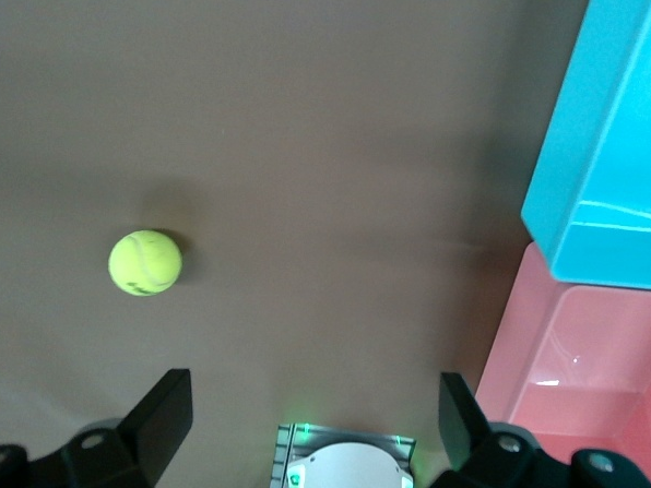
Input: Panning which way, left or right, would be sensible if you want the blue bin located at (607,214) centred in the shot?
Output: right
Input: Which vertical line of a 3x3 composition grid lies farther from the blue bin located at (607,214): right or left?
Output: left
